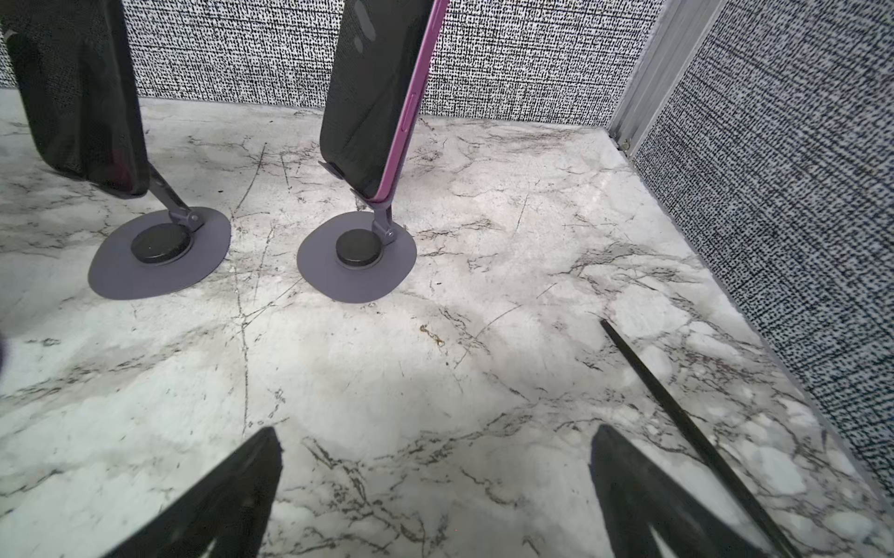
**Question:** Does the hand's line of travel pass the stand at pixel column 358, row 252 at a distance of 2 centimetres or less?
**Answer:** No.

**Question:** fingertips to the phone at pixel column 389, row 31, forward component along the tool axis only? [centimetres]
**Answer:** 12.2

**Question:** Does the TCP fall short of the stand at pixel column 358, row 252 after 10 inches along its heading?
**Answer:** No.

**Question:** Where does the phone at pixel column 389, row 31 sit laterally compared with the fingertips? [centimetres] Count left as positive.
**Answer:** +1.9

